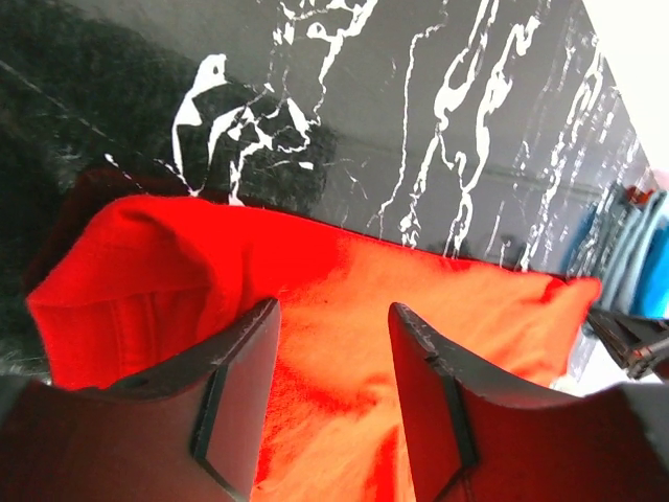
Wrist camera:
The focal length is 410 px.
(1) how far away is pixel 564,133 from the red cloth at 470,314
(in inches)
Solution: Looks like 6.1 inches.
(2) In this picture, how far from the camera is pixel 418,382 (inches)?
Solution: That's 3.6 inches.
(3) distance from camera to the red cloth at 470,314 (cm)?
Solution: 27.0 centimetres.
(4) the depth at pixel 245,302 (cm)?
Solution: Roughly 13.6 centimetres from the viewpoint.
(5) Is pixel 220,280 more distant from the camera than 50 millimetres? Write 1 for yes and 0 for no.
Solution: 1
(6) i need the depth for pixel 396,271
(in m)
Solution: Approximately 0.191 metres.
